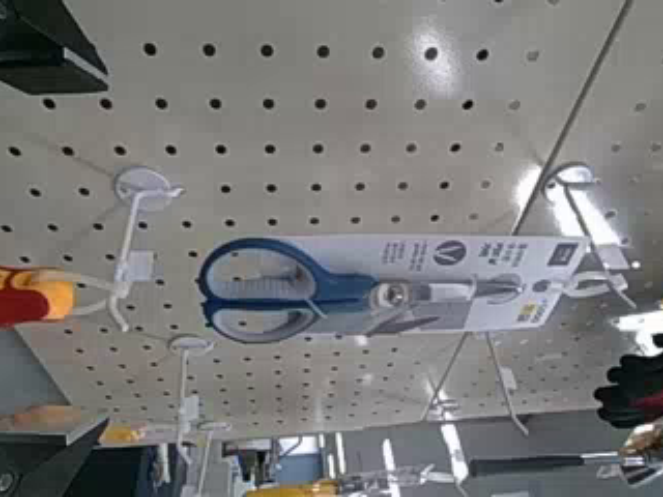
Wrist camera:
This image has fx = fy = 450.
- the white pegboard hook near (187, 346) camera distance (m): 0.401
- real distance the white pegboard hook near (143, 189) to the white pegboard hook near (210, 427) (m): 0.348
